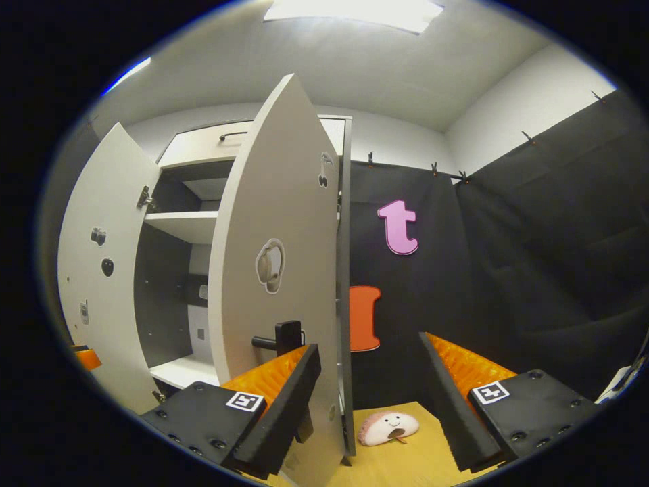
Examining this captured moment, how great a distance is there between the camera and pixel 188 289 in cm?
70.8

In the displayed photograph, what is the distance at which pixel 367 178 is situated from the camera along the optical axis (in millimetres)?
1096

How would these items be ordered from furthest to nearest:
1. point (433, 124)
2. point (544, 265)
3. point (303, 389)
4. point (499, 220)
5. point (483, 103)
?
point (433, 124) > point (483, 103) > point (499, 220) > point (544, 265) > point (303, 389)

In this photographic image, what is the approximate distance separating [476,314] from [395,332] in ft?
1.443

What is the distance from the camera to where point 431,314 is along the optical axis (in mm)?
848

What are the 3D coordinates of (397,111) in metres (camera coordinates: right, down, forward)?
(0.764, -1.748, 1.958)

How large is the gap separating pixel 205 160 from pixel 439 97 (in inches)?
94.52

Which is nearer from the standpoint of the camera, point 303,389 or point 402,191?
point 303,389

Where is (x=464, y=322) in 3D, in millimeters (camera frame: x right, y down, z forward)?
(659, 441, 820)

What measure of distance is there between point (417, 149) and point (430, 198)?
4.169 ft

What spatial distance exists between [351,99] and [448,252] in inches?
83.20

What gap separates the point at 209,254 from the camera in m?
0.743

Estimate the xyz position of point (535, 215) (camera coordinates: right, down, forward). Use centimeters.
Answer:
(89.1, -15.0, 58.9)

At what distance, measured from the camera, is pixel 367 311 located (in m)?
0.868

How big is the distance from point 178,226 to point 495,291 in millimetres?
1267

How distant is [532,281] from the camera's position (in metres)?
0.582

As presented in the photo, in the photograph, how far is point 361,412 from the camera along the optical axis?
0.787 metres

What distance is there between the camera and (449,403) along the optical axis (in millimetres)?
57

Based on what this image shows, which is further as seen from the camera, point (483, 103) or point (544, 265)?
point (483, 103)

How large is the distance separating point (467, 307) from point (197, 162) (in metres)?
1.260

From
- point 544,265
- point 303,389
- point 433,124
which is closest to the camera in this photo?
point 303,389

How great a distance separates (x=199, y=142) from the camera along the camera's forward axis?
0.495 meters

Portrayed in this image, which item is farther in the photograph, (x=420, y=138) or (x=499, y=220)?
(x=420, y=138)
